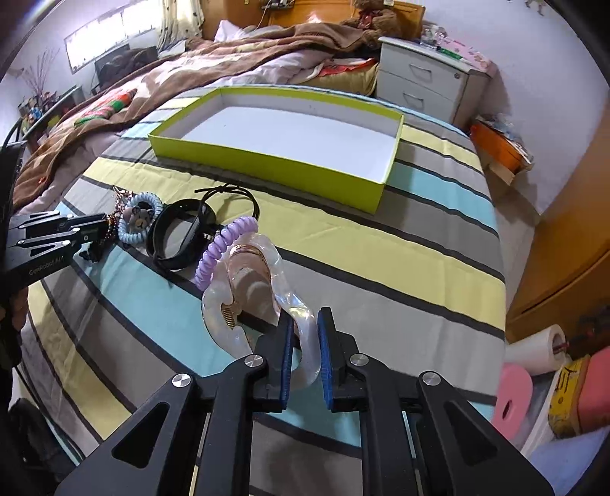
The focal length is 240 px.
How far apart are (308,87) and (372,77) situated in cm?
73.1

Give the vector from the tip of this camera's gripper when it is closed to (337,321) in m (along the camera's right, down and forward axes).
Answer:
(0.020, 0.003, 0.011)

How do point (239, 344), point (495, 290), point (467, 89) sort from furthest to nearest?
point (467, 89) > point (495, 290) > point (239, 344)

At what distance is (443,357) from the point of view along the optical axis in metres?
0.12

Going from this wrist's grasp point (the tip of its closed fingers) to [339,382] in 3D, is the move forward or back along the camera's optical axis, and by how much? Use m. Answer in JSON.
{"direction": "back", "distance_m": 0.062}

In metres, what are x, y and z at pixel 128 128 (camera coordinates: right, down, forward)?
(-0.478, -0.350, 0.437)

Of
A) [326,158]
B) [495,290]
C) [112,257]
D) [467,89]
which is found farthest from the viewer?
[467,89]

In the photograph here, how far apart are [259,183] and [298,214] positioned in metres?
0.05

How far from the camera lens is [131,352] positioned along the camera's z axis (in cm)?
12.4

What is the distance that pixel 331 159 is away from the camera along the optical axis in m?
0.22

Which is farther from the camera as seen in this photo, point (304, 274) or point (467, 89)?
point (467, 89)

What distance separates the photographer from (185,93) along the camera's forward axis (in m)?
0.38

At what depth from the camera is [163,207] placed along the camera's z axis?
186 mm

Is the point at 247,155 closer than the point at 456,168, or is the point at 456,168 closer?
the point at 247,155

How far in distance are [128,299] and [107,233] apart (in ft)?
0.26

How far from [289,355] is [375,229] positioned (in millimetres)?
126

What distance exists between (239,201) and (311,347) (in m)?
0.14

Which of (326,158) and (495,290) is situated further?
(326,158)

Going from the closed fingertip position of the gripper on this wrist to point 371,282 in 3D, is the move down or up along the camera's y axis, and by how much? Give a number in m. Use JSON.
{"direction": "up", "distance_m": 0.019}

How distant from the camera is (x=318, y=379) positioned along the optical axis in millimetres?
122

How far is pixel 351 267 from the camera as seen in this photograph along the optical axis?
15.8cm

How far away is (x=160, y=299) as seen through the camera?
14.6 centimetres

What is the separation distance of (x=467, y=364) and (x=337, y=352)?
4.48 inches

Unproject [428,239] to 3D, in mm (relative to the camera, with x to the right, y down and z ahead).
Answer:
(101, -13, 170)

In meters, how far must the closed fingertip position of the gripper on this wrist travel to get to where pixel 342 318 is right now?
0.03

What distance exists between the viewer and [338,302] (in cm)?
14.6

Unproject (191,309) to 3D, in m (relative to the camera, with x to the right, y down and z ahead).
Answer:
(-0.075, 0.036, 0.144)
